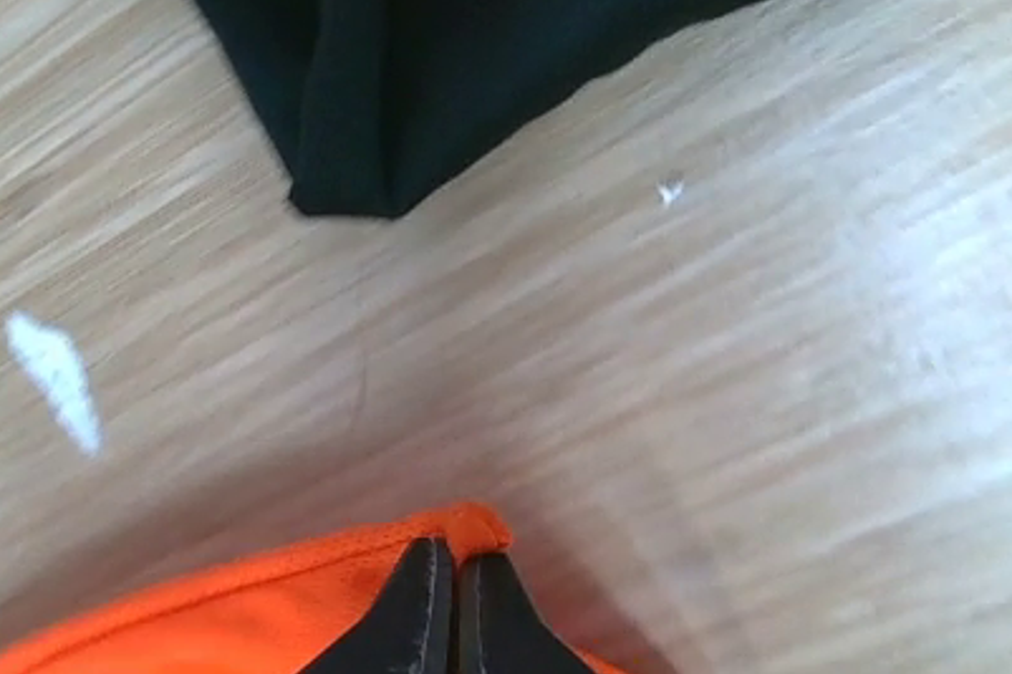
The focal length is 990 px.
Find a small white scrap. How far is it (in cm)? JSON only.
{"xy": [49, 354], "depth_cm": 18.4}
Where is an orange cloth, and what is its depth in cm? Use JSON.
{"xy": [223, 632], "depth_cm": 19.0}
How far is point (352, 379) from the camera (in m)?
0.177
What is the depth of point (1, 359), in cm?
18.6
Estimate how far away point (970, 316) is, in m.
0.158
